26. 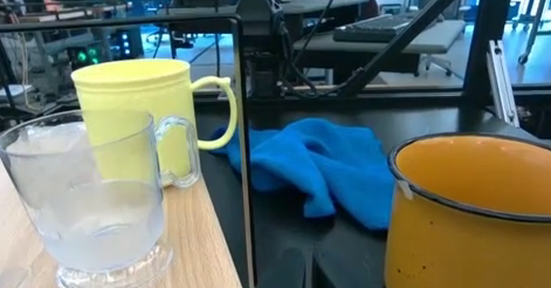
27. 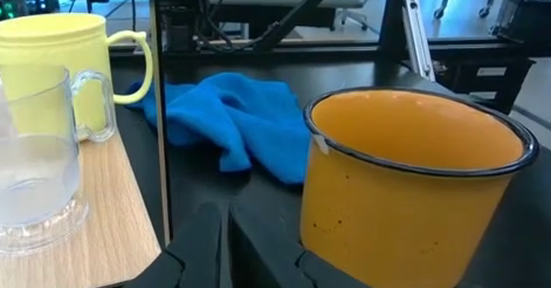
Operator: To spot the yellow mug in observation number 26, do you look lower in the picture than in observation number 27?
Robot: yes
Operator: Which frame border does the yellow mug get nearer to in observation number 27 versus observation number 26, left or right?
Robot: left
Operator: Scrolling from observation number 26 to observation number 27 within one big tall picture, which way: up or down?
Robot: down
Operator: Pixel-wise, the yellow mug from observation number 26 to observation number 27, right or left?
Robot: left
